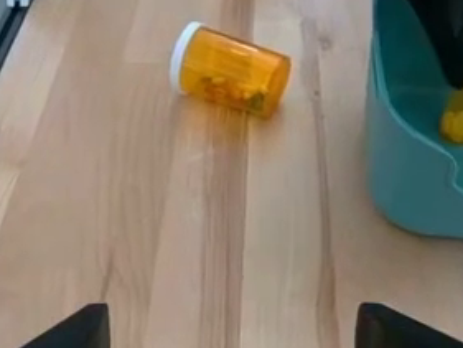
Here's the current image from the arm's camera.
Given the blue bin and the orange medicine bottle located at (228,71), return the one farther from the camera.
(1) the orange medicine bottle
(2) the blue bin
1

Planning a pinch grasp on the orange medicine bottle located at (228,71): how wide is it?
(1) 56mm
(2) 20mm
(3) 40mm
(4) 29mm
3

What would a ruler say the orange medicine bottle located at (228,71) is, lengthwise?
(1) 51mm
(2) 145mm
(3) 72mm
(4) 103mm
3

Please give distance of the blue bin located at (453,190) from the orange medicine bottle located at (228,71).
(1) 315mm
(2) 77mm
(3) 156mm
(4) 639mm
3

